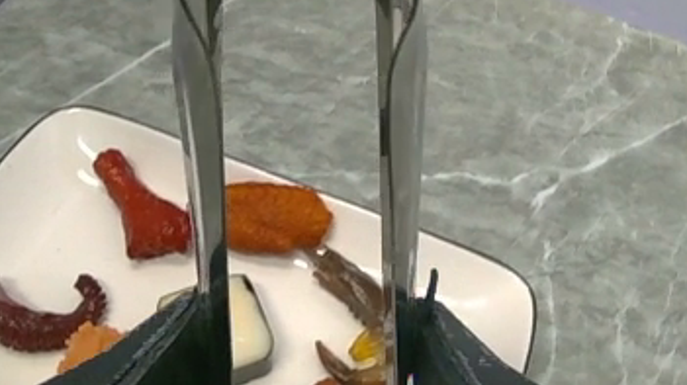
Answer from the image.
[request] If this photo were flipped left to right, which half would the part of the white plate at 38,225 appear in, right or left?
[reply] Right
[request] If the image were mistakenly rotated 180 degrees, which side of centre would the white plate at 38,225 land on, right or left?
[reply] Right
